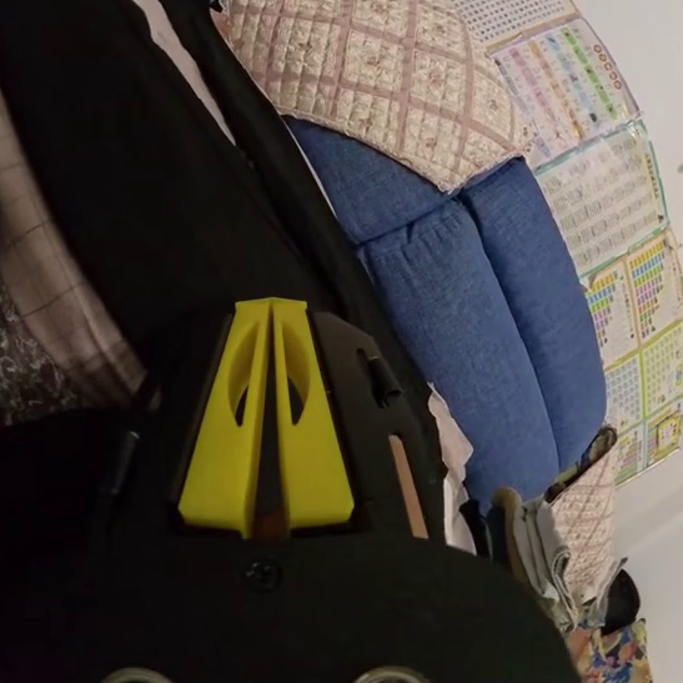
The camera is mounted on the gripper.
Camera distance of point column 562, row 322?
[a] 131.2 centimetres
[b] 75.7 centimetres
a
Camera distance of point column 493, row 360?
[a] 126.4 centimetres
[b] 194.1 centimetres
a
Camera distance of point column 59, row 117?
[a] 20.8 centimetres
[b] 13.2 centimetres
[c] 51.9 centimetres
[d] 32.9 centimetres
a
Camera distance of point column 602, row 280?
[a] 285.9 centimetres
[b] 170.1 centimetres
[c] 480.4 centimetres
b
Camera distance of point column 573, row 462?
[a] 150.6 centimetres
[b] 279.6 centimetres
a
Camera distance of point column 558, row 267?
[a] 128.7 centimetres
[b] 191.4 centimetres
a
